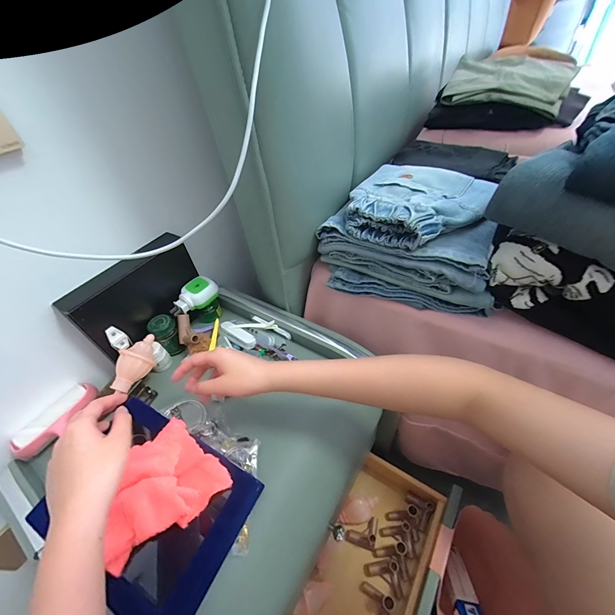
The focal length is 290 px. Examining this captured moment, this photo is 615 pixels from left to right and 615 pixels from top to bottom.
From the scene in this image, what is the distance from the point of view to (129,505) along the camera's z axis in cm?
29.5

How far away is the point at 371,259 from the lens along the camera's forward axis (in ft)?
1.444

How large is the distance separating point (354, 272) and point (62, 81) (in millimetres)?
436

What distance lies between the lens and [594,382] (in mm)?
354

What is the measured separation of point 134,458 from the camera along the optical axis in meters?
0.328

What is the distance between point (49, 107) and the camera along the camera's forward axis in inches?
13.54

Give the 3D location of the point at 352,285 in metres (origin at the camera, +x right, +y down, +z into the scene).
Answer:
(0.073, -0.036, 0.474)

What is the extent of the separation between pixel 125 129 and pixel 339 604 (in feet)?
2.761

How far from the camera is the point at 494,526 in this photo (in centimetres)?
50.1

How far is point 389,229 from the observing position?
414 millimetres

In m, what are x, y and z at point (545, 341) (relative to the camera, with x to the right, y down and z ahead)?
(0.302, 0.043, 0.372)

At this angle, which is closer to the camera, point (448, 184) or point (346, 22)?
point (346, 22)

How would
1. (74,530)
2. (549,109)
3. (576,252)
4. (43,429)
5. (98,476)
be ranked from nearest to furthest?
(74,530)
(98,476)
(576,252)
(43,429)
(549,109)

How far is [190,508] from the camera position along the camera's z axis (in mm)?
300

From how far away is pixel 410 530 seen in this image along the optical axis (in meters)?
0.569

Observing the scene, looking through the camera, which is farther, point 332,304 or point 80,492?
point 332,304

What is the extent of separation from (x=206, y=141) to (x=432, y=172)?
38.4 cm

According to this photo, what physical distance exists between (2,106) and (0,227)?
0.133m

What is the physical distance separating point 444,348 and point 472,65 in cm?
71.4

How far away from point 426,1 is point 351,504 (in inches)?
44.80

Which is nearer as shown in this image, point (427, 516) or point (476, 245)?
point (476, 245)

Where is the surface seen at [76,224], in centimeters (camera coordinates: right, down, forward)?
(-32.9, -11.8, 41.7)

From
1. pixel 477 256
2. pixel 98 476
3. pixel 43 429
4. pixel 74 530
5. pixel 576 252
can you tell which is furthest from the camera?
pixel 43 429
